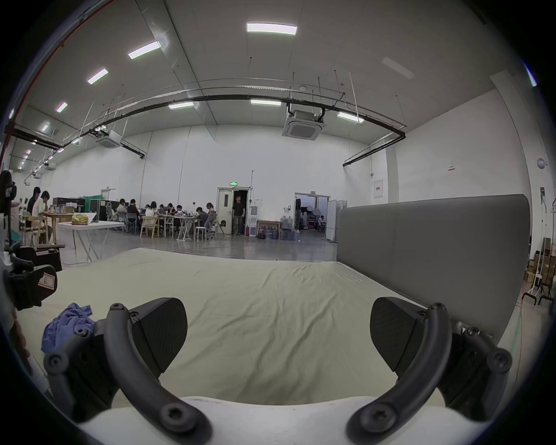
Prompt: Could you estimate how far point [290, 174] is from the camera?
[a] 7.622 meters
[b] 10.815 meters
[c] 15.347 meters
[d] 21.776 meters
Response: [a] 7.622 meters

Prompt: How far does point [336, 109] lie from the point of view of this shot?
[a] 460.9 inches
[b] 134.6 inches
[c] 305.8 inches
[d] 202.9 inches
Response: [b] 134.6 inches

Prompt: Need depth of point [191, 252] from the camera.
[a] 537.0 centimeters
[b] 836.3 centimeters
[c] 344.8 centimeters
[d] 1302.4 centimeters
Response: [c] 344.8 centimeters

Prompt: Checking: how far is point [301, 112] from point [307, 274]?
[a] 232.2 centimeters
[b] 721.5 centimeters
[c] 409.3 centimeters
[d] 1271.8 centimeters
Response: [c] 409.3 centimeters

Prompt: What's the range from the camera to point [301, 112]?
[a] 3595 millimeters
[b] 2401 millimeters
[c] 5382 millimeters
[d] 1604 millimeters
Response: [a] 3595 millimeters

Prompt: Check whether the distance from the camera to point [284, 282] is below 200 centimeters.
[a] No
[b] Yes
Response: [b] Yes

